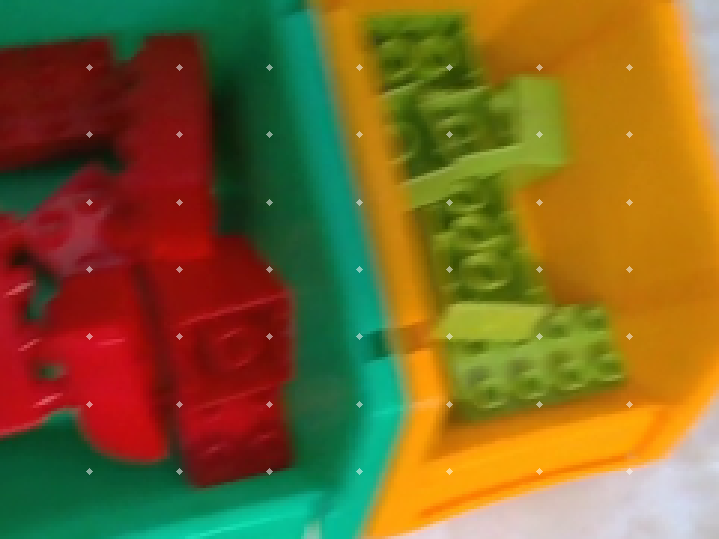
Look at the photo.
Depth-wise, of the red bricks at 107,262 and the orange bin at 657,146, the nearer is the red bricks.
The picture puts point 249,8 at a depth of 8.4 inches.
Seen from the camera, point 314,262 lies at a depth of 7.8 inches.
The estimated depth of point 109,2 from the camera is 8.4 inches.
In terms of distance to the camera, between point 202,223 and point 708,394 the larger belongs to point 708,394.
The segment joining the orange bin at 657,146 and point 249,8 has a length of 5.3 inches.
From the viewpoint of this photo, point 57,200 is 8.5 inches away.
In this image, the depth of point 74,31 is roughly 8.7 inches.
